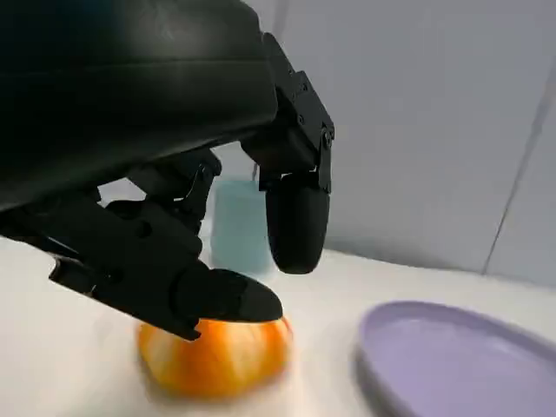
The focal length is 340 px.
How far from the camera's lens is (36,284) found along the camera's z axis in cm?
28.1

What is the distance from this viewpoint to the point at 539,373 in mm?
271

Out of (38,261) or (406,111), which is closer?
(38,261)

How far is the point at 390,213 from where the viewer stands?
0.522 metres

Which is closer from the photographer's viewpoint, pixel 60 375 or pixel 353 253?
pixel 60 375

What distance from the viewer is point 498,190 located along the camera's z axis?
493 mm

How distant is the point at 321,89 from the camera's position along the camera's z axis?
1.568 feet

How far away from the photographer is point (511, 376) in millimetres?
262

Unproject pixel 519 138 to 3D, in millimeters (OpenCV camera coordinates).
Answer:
(329, -100, 472)

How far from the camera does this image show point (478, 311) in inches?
15.07

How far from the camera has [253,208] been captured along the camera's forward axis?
348mm

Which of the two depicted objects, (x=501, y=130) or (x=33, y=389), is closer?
(x=33, y=389)

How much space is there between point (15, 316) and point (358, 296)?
297 millimetres

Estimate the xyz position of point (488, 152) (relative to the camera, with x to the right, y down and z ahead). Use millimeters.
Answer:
(292, -82, 481)

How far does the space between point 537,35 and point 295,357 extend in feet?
1.618

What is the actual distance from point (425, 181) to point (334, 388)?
1.211 ft

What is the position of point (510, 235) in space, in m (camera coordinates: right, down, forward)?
(0.339, 0.039, 0.505)

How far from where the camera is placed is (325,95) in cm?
48.2

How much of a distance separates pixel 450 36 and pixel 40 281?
0.542 m

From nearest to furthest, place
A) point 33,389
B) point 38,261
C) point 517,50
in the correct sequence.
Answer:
1. point 33,389
2. point 38,261
3. point 517,50

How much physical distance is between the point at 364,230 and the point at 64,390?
0.430m

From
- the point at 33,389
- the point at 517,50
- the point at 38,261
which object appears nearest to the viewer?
the point at 33,389

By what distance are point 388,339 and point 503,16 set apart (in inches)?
16.92
